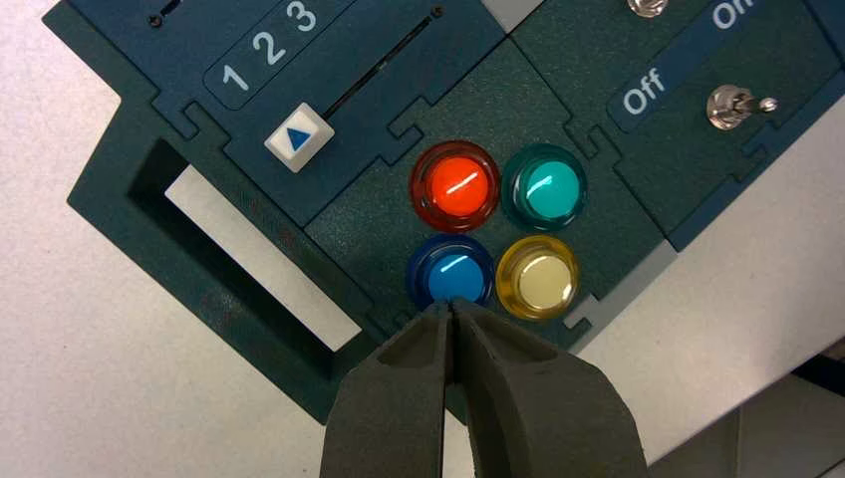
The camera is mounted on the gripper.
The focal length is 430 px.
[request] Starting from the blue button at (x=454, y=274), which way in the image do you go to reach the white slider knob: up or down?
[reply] up
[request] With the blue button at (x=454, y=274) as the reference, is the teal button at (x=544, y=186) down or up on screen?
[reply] up
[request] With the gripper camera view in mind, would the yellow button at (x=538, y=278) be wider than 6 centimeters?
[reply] nope
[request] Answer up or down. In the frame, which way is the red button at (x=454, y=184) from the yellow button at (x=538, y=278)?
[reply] up
